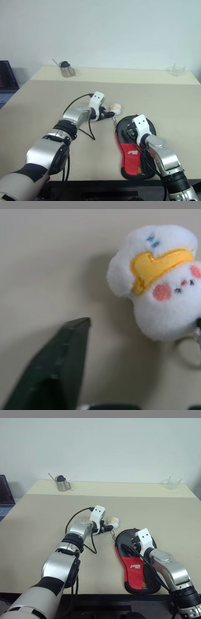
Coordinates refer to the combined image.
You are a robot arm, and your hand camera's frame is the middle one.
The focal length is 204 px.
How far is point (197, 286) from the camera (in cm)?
10.1
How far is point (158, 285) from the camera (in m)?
0.101
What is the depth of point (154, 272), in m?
0.102
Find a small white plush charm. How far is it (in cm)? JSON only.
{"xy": [166, 280], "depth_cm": 10.0}
